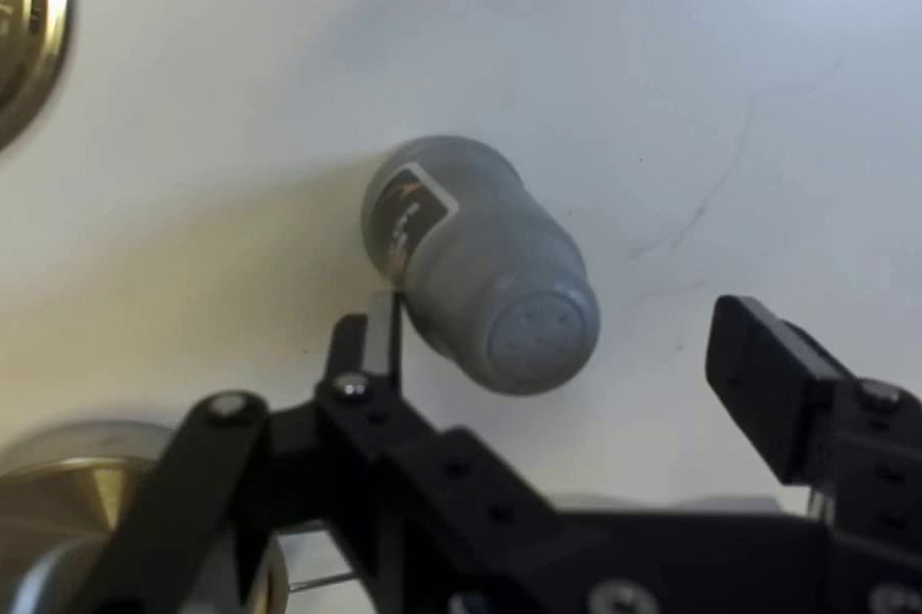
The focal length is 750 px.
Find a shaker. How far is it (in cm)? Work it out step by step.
Position in the image: (469, 237)
Endpoints: (413, 324), (545, 211)
Span in pixels = √((545 - 413)² + (324 - 211)²) = 174 px
Actual span ≈ 3.4 cm
Depth = focal length × actual span / span in pixels = 750 × 3.4 / 174 = 14.7 cm
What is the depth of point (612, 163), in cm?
20.6
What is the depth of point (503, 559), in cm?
8.0
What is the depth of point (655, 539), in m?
0.091
